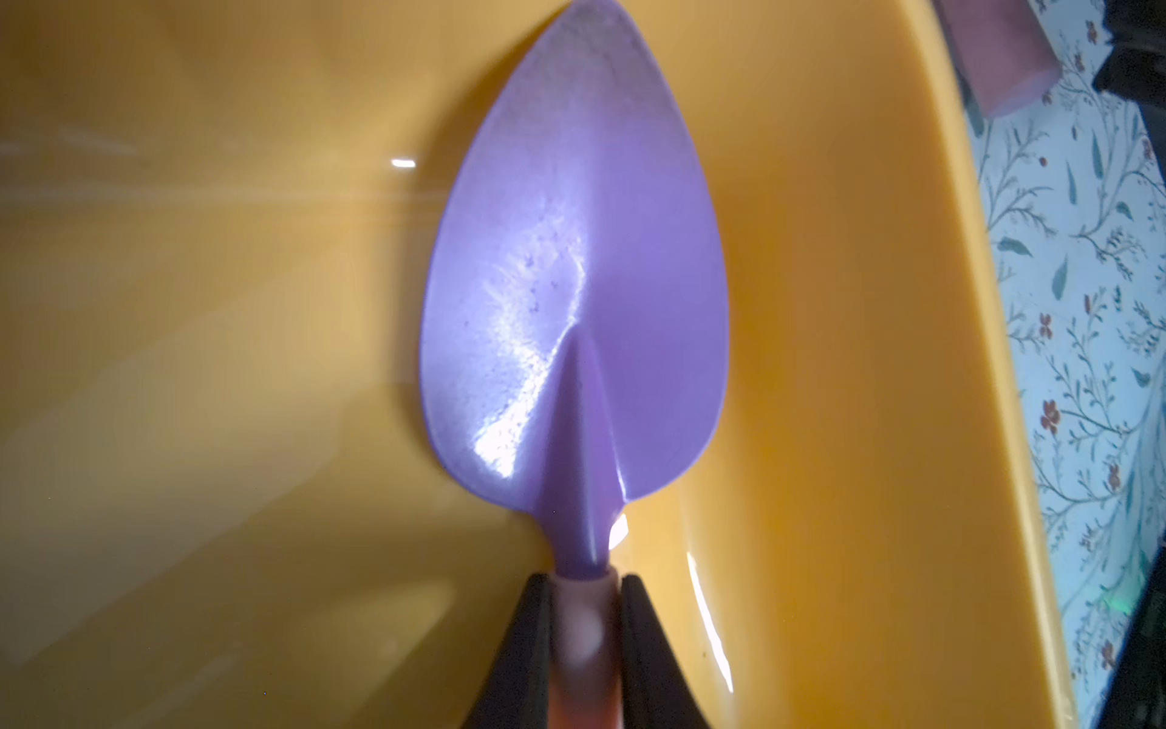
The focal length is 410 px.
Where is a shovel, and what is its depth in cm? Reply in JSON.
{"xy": [577, 314], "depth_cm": 8.4}
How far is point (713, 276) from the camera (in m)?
0.087
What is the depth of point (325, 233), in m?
0.080
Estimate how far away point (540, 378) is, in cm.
8.3
